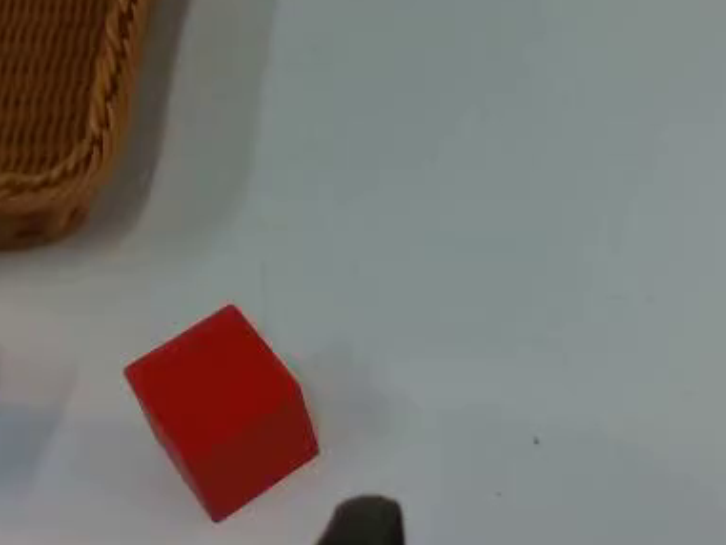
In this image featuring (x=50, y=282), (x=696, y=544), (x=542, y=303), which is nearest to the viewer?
(x=696, y=544)

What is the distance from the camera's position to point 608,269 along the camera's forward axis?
497 millimetres

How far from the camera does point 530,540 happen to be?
42.4 cm

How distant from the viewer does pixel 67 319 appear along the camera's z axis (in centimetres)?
51.6

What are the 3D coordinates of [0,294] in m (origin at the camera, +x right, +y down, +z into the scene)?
(-0.159, 0.010, 0.530)

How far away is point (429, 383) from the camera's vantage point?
472 mm

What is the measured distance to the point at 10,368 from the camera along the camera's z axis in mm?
503

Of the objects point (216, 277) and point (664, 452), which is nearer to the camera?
point (664, 452)

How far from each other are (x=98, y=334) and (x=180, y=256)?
51 millimetres

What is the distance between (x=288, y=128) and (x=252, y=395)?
0.20m

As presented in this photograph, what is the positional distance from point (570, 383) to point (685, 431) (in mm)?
49

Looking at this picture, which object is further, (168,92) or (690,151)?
(168,92)

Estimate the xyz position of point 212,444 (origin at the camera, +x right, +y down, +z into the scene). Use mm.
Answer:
(-52, 60, 408)

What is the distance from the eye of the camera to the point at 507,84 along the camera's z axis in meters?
0.58

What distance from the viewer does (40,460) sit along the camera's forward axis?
0.47 m

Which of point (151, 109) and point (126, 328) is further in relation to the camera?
point (151, 109)

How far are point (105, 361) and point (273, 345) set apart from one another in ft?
0.23

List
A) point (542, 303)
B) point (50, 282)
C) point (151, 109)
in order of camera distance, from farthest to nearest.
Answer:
point (151, 109)
point (50, 282)
point (542, 303)

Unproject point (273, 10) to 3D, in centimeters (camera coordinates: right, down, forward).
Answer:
(-4.8, -14.3, 63.7)

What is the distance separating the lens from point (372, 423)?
18.23 inches

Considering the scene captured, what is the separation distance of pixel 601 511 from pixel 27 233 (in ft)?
0.90

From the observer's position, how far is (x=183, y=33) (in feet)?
2.07

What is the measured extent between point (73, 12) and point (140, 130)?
9.0cm
